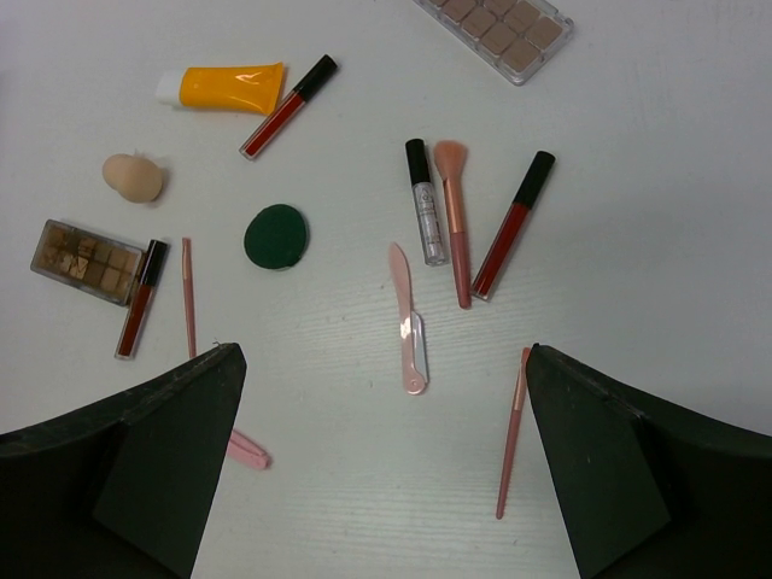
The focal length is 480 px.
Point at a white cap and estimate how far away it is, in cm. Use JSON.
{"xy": [167, 93], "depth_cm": 40.8}
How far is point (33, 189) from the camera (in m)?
0.471
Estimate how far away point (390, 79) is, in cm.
35.9
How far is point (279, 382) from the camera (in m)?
0.350
